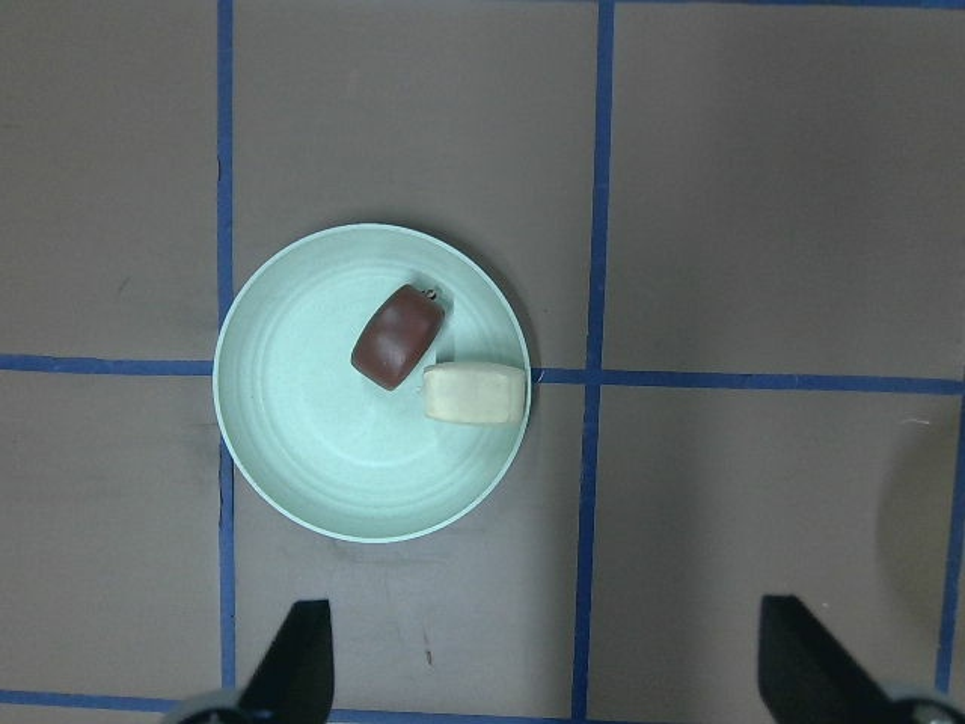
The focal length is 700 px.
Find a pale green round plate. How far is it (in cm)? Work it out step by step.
Location: (343, 453)
Opposite edges: (371, 225), (371, 540)
Size in pixels = 540 - 225 = 315 px
True size ~ 19.7 cm
Depth = focal length * true size / size in pixels = 700 * 19.7 / 315 = 43.8 cm
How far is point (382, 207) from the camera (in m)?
0.448
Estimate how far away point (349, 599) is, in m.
0.471
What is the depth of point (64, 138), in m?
0.452
